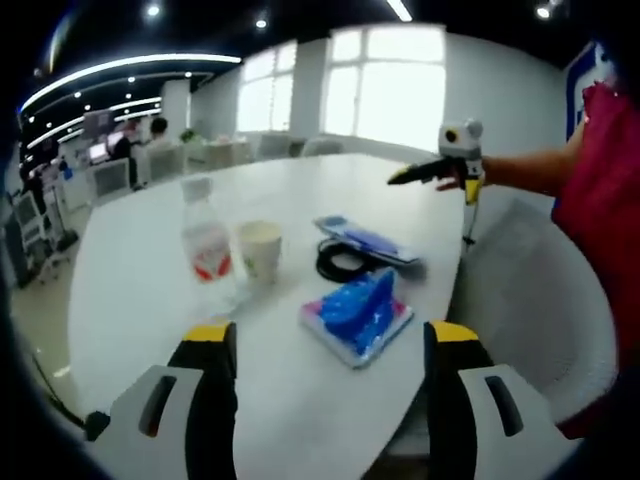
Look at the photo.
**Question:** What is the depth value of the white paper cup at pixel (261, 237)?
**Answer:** 28.3 cm

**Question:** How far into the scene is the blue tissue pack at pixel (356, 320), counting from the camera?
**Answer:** 23.0 cm

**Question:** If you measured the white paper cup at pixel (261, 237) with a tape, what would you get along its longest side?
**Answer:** 9.5 cm

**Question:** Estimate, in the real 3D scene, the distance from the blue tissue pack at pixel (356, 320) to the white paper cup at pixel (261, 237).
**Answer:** 16.6 cm

